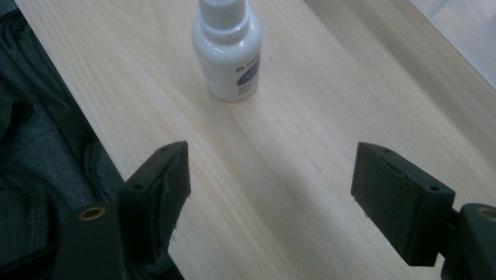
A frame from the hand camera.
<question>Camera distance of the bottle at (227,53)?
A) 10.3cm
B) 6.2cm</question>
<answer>A)</answer>
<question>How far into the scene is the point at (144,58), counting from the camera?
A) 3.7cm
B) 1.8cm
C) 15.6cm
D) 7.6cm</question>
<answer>C)</answer>
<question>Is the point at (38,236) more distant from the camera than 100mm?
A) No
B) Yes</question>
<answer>B)</answer>
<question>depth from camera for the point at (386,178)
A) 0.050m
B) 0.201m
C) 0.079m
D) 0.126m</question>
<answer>C)</answer>
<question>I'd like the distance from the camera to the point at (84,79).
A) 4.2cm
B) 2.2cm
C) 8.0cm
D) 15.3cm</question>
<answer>D)</answer>
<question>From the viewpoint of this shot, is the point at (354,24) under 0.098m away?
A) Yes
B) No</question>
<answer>B)</answer>
